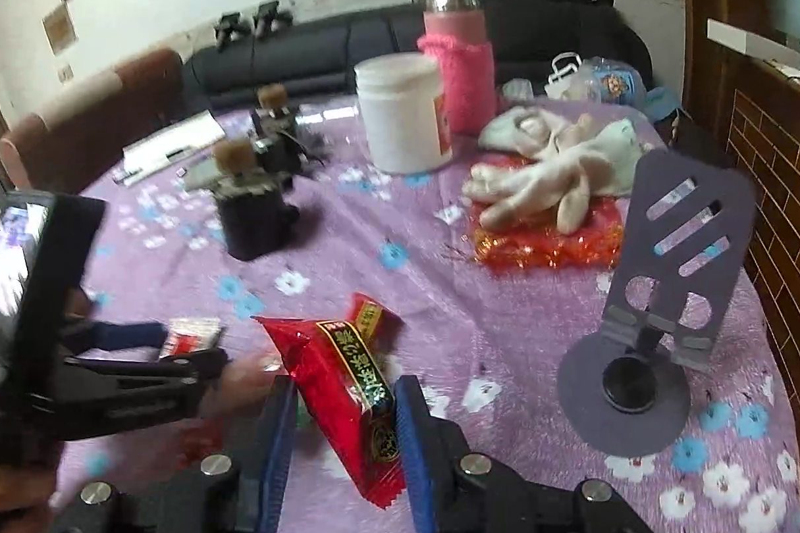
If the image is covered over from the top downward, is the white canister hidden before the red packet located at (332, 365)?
yes
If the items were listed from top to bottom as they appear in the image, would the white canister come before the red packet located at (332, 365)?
yes
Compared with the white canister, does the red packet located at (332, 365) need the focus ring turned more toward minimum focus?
yes
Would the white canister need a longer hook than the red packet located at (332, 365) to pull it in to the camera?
yes
